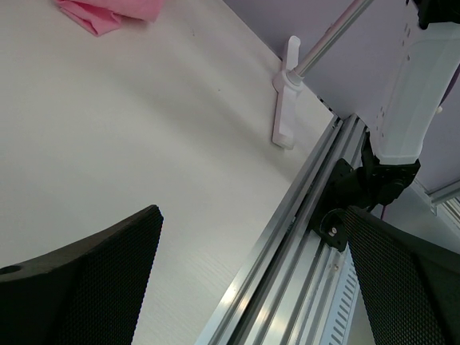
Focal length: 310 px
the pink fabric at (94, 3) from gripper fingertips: 15.5 inches
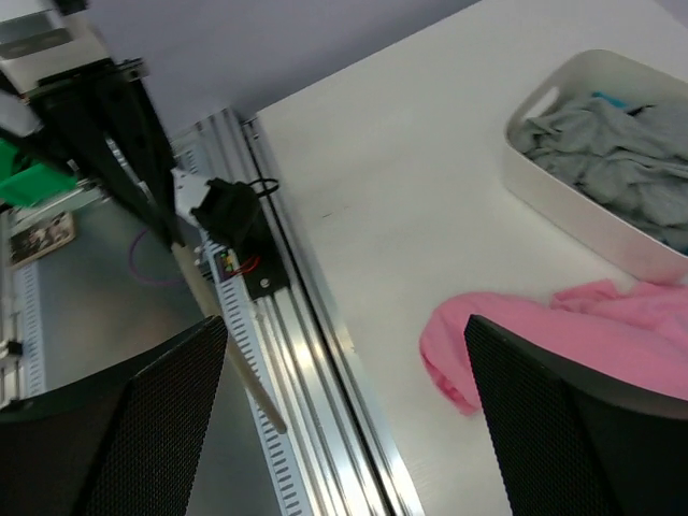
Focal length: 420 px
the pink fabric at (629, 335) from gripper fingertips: 17.1 inches
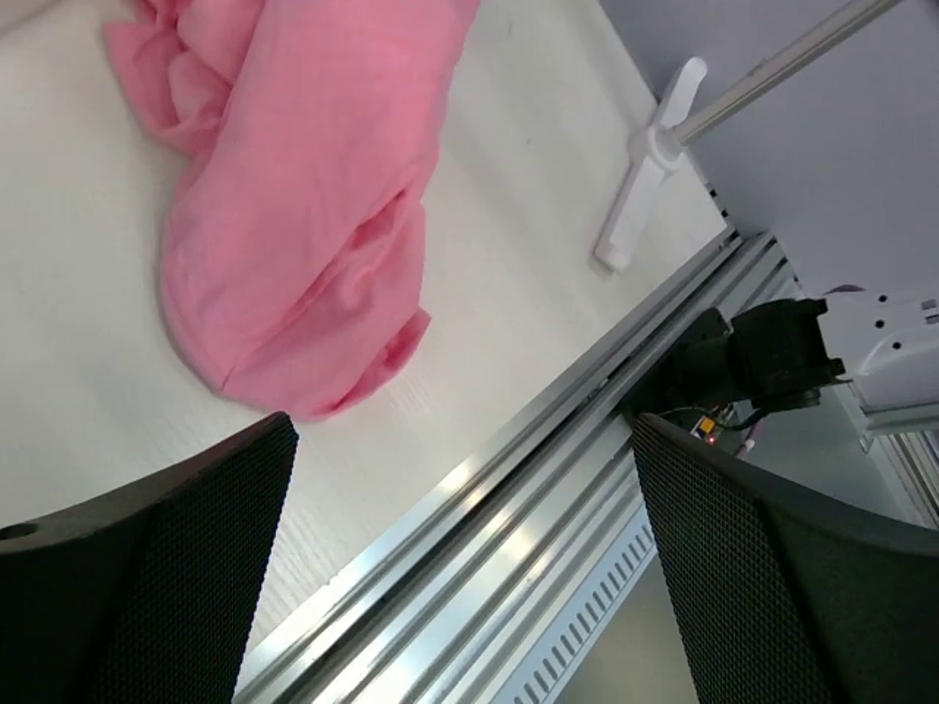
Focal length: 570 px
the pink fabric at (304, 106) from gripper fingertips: 10.1 inches
